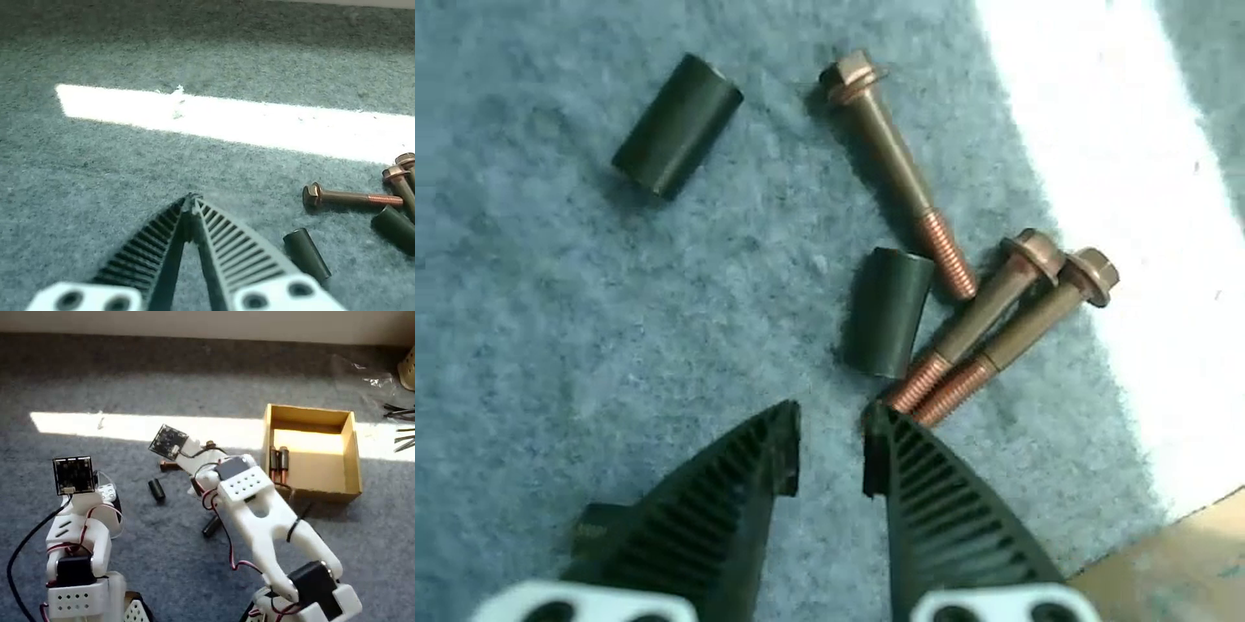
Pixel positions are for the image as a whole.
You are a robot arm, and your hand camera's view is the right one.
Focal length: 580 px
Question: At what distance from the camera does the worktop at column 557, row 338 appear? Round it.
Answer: Somewhere near 15 centimeters.

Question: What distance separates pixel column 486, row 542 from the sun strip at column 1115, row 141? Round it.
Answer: Roughly 21 centimeters in a straight line.

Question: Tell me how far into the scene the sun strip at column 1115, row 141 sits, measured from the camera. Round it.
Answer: The depth is 18 centimeters.

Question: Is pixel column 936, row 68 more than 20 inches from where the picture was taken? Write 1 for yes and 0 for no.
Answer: 0

